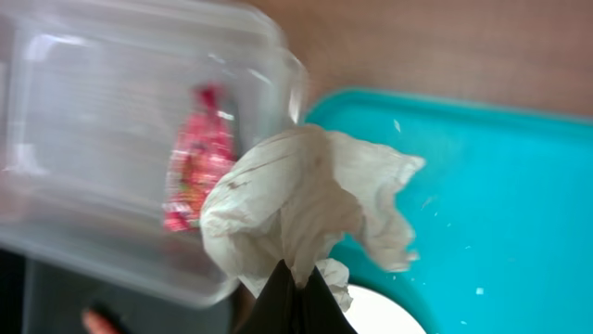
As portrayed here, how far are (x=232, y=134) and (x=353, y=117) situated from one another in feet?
0.388

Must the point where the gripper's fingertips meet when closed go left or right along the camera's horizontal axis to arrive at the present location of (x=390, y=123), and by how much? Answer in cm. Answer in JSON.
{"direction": "right", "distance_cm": 8.6}

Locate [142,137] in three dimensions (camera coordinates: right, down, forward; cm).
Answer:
(-16.6, -3.2, 32.0)

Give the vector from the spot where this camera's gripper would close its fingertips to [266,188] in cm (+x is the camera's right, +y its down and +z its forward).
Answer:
(-1.1, -2.6, 2.4)

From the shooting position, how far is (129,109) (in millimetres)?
320

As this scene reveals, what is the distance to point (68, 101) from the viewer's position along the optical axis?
1.090 feet

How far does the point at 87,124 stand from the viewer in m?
0.330

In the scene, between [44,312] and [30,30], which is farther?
[44,312]

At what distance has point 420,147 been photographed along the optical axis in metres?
0.270

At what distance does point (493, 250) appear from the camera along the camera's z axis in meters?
0.264

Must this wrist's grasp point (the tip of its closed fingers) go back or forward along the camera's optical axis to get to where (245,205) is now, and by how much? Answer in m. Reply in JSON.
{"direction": "forward", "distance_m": 0.025}

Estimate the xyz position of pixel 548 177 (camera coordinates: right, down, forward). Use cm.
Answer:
(21.3, 0.8, 25.3)

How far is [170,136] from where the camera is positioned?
1.029ft

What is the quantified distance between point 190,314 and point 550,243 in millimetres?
352

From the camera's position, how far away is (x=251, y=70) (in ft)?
0.961

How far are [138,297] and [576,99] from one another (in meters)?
0.463

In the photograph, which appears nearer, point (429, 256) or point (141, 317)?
point (429, 256)

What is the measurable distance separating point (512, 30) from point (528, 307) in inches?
9.51

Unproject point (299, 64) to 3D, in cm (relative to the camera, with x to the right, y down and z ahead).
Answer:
(0.2, -9.8, 28.6)

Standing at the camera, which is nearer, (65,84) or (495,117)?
(495,117)

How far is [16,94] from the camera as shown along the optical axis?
1.103 feet

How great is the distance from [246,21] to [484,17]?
0.706ft

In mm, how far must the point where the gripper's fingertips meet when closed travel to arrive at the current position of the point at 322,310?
33

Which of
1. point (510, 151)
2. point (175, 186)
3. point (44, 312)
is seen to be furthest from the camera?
point (44, 312)

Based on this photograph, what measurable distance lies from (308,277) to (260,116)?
0.232 m

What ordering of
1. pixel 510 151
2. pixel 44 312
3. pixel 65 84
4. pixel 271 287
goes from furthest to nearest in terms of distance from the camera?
pixel 44 312 > pixel 65 84 > pixel 510 151 > pixel 271 287

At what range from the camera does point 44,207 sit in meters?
0.345
